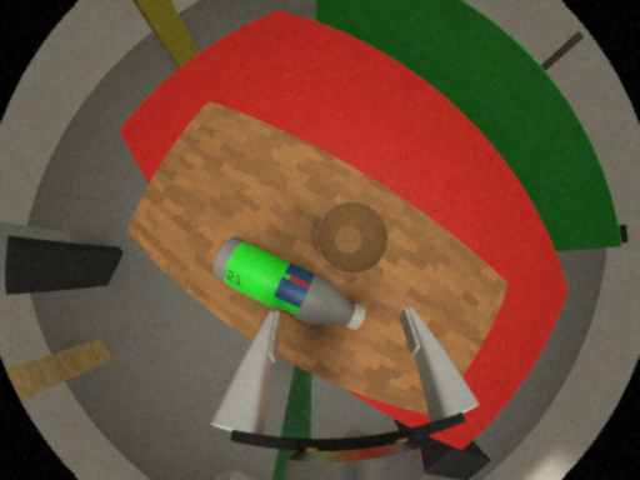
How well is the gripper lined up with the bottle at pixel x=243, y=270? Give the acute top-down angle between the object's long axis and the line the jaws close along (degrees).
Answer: 25
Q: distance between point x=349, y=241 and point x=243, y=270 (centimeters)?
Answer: 13
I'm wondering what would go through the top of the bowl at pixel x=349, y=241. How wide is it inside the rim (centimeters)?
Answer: 8
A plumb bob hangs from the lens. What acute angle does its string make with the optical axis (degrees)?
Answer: 5
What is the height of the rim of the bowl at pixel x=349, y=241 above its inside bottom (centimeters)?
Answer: 3
